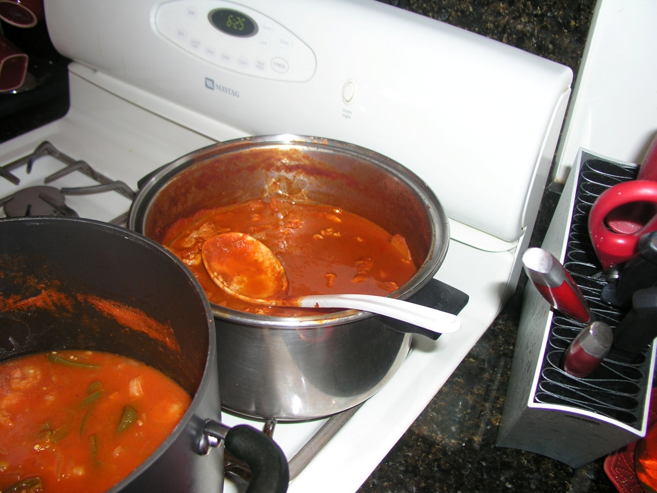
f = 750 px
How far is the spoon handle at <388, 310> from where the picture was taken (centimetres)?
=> Around 55.4 centimetres
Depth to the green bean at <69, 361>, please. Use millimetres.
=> Around 627 millimetres
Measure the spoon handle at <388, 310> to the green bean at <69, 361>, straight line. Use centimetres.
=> Around 27.5 centimetres
